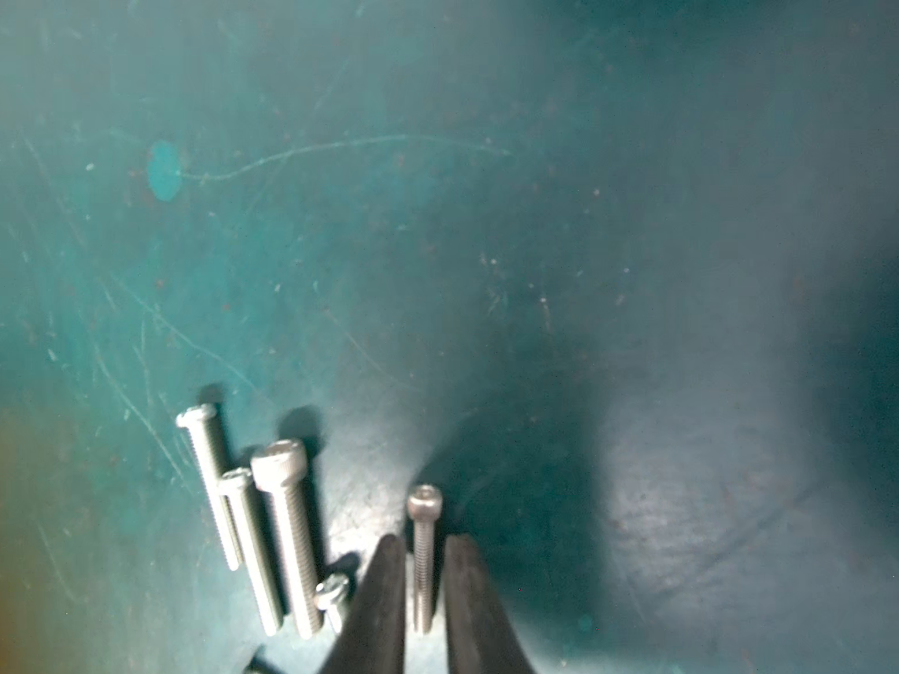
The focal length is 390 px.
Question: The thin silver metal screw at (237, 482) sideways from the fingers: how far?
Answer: Left: 4.7cm.

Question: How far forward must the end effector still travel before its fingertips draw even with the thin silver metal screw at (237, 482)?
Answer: 1.5cm.

